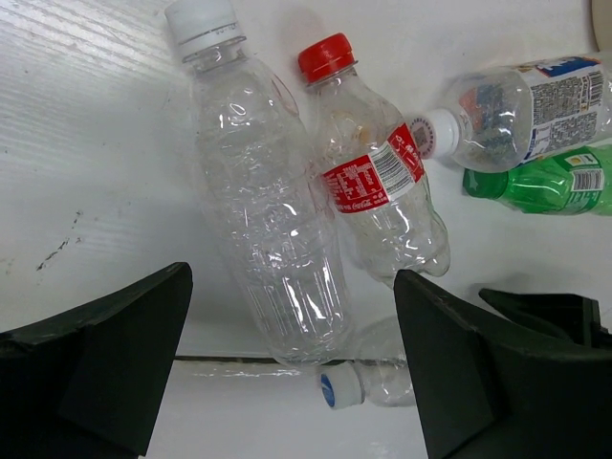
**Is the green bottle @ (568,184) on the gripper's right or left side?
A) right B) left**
A

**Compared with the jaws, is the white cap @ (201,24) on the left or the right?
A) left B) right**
A

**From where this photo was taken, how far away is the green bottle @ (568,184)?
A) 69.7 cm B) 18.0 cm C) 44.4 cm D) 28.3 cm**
D

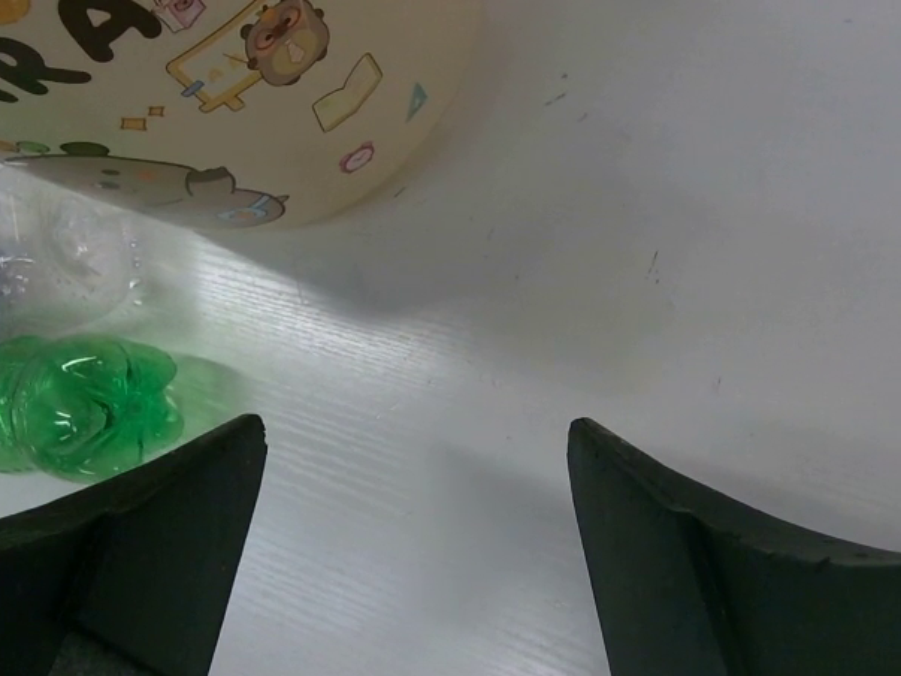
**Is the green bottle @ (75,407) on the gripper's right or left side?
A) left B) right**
A

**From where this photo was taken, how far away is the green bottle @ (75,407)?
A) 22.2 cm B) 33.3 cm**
A

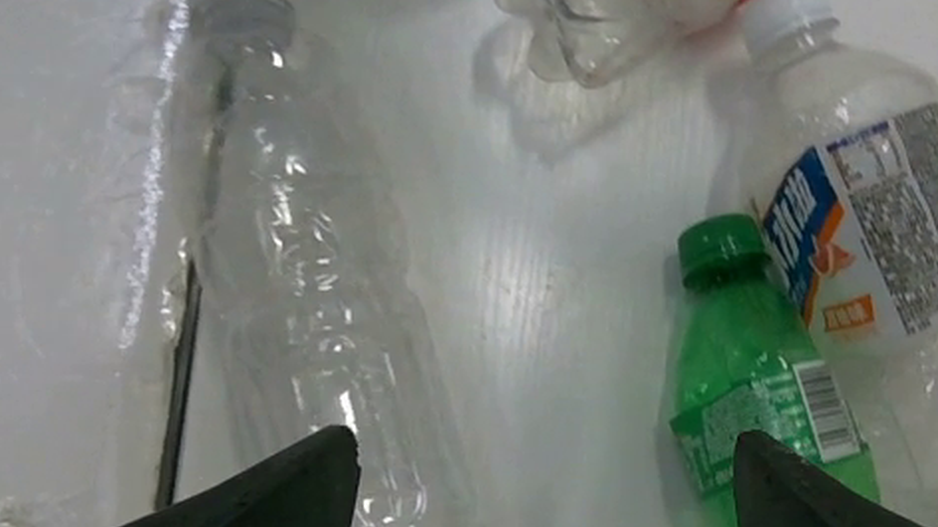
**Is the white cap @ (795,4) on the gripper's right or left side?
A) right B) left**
A

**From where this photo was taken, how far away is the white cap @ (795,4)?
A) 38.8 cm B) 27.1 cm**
B

